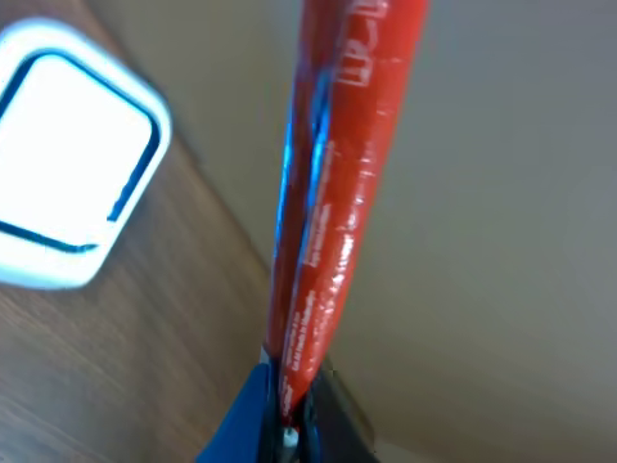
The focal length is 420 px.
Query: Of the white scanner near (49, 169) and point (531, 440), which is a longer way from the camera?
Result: Point (531, 440).
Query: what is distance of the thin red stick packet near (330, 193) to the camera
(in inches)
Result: 2.5 in.
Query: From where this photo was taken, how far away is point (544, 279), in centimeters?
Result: 30.3 cm.
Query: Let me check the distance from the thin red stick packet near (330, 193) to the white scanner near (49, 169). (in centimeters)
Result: 18.5 cm.
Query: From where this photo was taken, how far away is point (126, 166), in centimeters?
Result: 22.3 cm.
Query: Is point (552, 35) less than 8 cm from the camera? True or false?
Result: False.
